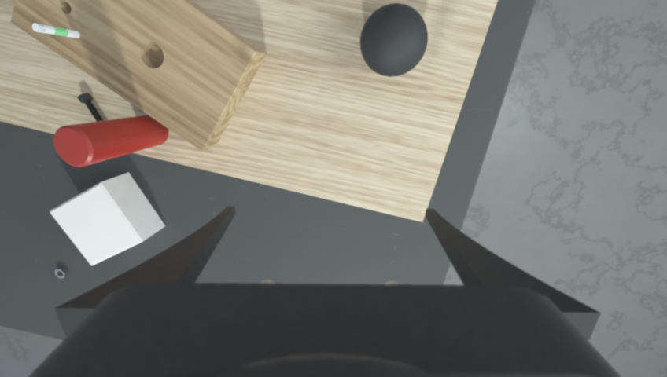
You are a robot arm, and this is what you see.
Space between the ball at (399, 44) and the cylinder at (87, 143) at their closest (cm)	16 cm
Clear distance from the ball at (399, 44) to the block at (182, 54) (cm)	7 cm
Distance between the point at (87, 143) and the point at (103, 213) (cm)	9 cm
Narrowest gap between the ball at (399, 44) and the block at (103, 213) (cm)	21 cm
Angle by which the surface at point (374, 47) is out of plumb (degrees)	51°
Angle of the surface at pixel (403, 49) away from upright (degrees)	66°
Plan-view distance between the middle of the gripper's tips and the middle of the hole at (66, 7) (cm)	21 cm
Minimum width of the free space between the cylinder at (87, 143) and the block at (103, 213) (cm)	3 cm
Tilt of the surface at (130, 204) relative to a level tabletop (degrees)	90°
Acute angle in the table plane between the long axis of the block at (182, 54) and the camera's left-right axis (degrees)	35°
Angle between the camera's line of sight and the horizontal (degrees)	71°
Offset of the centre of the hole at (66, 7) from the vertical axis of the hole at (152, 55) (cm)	6 cm
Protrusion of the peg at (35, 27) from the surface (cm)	3 cm
